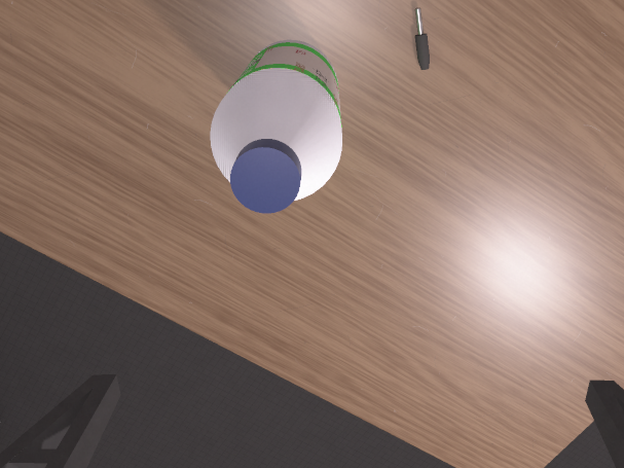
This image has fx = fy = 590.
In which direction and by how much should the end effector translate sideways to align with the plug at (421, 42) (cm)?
Best guess: 4.8 centimeters right.
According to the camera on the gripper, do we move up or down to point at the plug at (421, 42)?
Camera frame says up.
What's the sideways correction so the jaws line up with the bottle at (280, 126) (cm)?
3.3 centimeters left, more or less.
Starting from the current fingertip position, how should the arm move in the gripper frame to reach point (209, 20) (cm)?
10.0 centimeters left, 2.6 centimeters up and 33.8 centimeters forward from the fingertips.
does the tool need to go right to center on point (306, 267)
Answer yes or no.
no
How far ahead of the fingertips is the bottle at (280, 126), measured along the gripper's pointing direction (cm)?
17.0 centimeters along the approach axis.
